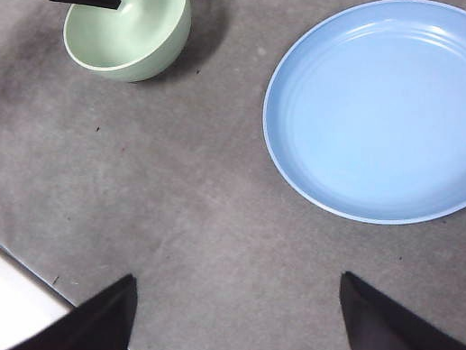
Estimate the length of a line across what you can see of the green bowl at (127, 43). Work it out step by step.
Actual size ≈ 12.5 cm
Edge pixels: (64, 27), (189, 27)
Apparent size = 189 − 64 = 125 px
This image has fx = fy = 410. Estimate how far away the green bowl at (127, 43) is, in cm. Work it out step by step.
Depth = focal length × actual size ÷ apparent size = 410 × 12.5 ÷ 125 = 41.0 cm
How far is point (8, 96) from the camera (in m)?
0.489
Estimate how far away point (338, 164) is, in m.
0.343
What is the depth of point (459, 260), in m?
0.294
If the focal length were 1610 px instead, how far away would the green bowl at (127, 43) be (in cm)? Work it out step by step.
Depth = focal length × actual size ÷ apparent size = 1610 × 12.5 ÷ 125 = 161.0 cm
